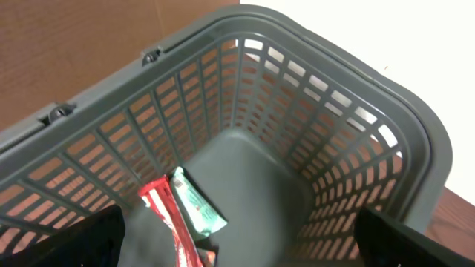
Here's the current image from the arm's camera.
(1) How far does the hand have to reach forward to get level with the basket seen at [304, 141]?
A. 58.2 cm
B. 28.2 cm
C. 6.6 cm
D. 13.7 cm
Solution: B
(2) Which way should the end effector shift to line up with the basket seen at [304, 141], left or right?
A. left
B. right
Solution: B
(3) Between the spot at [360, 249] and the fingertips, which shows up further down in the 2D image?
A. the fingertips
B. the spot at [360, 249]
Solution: B
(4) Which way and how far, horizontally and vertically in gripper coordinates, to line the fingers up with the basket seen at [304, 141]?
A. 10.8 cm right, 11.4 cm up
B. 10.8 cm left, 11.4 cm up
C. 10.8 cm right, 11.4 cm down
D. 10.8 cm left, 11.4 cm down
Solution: C
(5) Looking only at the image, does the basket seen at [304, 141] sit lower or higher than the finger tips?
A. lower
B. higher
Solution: B
